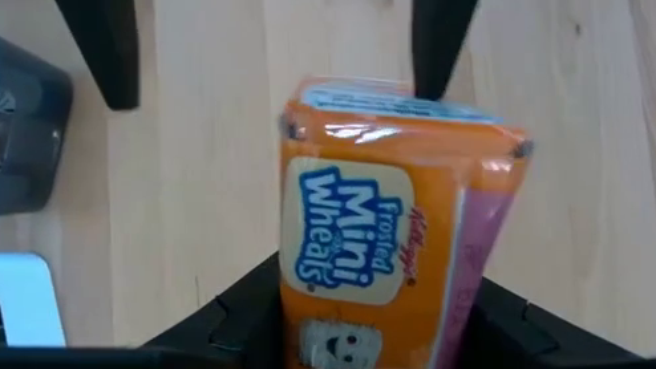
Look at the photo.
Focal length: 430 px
> For this photo, is the spot at (x=76, y=1) or the spot at (x=197, y=305) closer to the camera?
spot at (x=76, y=1)
> how far is it the spot at (x=197, y=305) to the spot at (x=76, y=1)
In cm, please.
26
> Which of the two, the spot at (x=654, y=132) or the spot at (x=454, y=40), is further from the camera?
spot at (x=654, y=132)
> Looking at this photo, what's the depth of the spot at (x=400, y=332)? In cm, please.
7
> How far off is the spot at (x=132, y=98) from whoever took this picture? In cm, please.
9
> Tell me the distance from the viewpoint to the spot at (x=237, y=48). In cm, please.
32
